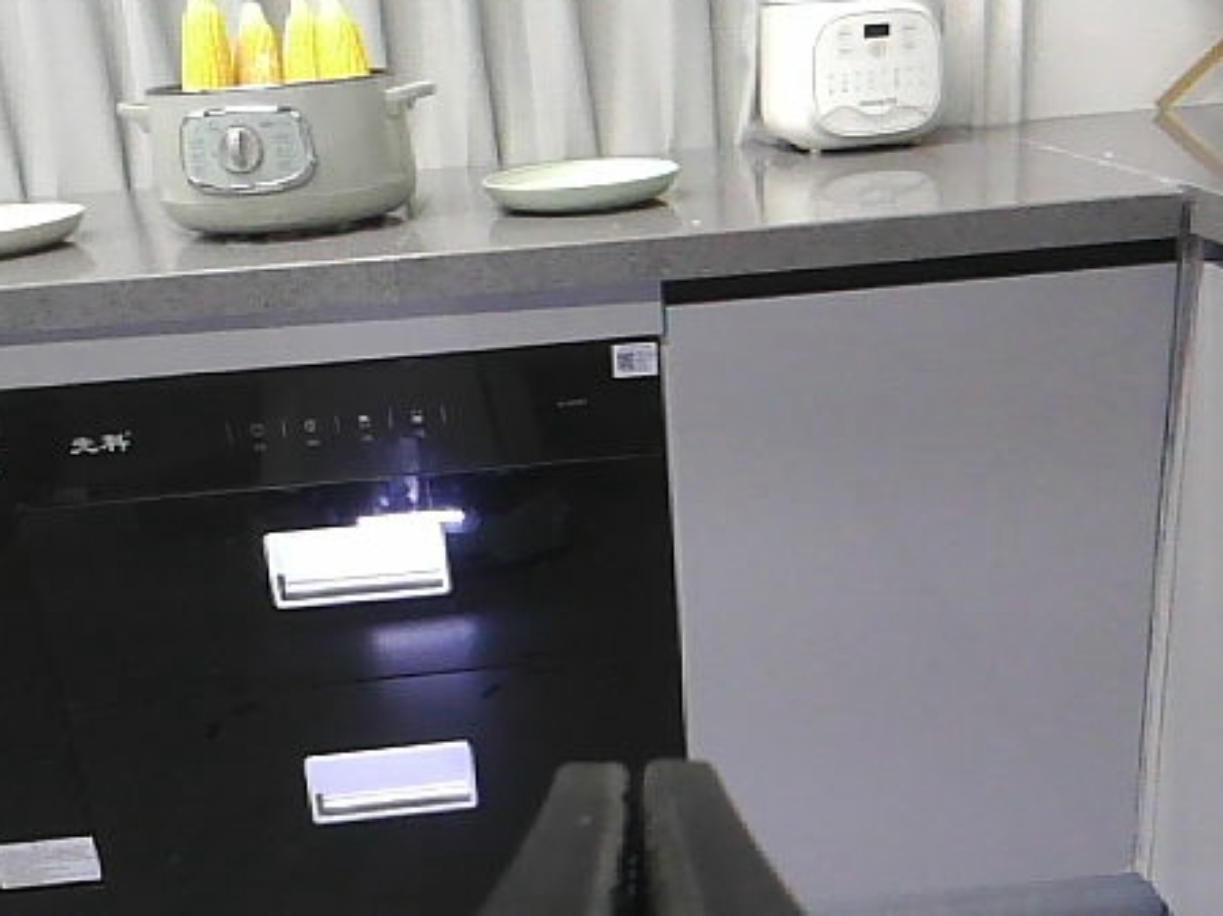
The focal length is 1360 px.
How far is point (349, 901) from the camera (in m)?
1.413
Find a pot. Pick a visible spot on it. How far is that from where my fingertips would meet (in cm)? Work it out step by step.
Where the fingertips would meet: pixel (635, 870), depth ≈ 12.0 cm
Pot: pixel (267, 159), depth ≈ 121.3 cm
Forward = object depth - fingertip depth = 121.3 - 12.0 = 109.3 cm
Right of the fingertips ≈ -32.4 cm
Down from the fingertips ≈ -35.9 cm
Total distance = √(forward² + right² + down²) = √(109.3² + (-32.4)² + (-35.9)²) = 119.5 cm
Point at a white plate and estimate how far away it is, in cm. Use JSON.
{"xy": [55, 216], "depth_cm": 134.2}
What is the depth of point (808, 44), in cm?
152.3
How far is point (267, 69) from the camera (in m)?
1.363
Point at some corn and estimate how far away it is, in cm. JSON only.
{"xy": [207, 66], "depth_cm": 132.3}
